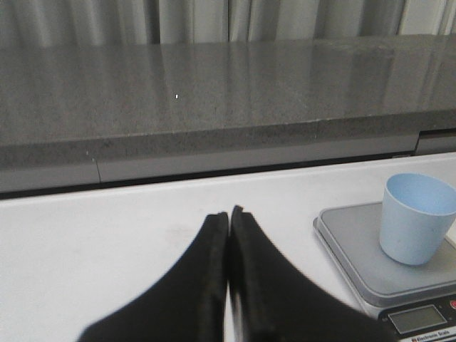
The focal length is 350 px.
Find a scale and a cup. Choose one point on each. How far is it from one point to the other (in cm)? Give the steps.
Scale: at (410, 298), depth ≈ 36.7 cm
Cup: at (409, 228), depth ≈ 36.0 cm
Difference in the image plane ≈ 7.5 cm
Depth difference = 36.7 - 36.0 = 0.7 cm
Straight-line distance = √(difference in the image plane² + depth difference²) = √(7.5² + 0.7²) = 7.5 cm
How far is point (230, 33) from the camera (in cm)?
111.7
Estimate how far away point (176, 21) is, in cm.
107.4
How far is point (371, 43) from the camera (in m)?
1.09
